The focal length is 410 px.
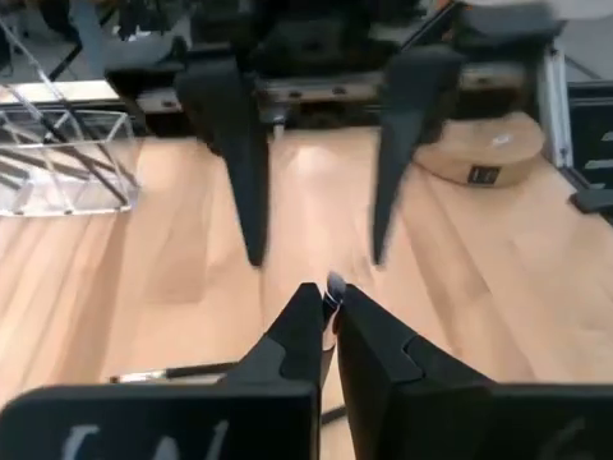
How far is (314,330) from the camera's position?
0.255 feet

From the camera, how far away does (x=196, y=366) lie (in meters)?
0.280

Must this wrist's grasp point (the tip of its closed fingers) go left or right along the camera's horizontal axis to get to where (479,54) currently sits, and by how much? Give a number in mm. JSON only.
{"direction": "right", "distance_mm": 59}

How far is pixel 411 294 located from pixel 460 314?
0.039 m

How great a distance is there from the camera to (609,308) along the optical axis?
327 millimetres

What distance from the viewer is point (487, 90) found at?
179 mm

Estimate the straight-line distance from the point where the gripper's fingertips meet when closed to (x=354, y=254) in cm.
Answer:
25.7

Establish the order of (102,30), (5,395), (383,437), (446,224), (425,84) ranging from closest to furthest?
(383,437), (425,84), (5,395), (446,224), (102,30)

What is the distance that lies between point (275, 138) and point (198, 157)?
9.6 centimetres

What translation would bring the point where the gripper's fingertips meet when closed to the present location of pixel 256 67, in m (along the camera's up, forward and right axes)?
(0.087, 0.060, -0.027)

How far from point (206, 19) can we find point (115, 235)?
0.888ft

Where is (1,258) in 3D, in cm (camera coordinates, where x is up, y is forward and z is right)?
(-2.5, 35.4, -27.0)

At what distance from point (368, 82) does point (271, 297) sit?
0.663ft

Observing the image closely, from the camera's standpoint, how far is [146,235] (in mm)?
379

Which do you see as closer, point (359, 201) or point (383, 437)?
point (383, 437)

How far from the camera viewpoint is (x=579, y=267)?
35.8 centimetres

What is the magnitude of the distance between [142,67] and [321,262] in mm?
231

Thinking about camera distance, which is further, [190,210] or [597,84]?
[597,84]

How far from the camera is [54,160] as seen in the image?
36.3 centimetres

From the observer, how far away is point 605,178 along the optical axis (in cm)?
61.2

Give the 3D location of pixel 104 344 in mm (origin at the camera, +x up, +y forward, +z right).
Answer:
(-83, 294, -148)

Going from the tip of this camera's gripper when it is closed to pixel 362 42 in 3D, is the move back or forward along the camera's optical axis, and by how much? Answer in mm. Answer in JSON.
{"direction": "forward", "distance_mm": 54}

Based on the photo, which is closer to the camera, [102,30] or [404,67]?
[404,67]

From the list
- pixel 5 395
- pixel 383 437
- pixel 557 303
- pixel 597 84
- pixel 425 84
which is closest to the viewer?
pixel 383 437

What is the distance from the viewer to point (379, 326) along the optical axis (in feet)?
0.260

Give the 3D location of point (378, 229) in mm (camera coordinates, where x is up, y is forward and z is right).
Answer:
(0, 146, 25)

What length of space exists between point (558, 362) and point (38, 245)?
434 millimetres
